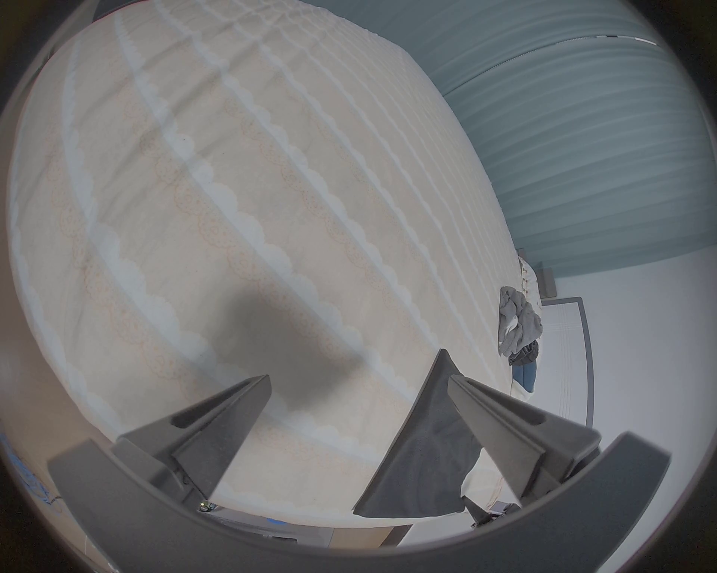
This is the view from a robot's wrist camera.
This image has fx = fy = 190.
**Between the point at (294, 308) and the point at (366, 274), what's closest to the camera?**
the point at (294, 308)

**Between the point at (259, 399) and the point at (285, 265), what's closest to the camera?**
the point at (259, 399)

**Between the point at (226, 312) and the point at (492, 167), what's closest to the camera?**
the point at (226, 312)

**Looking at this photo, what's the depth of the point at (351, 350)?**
15.8 cm

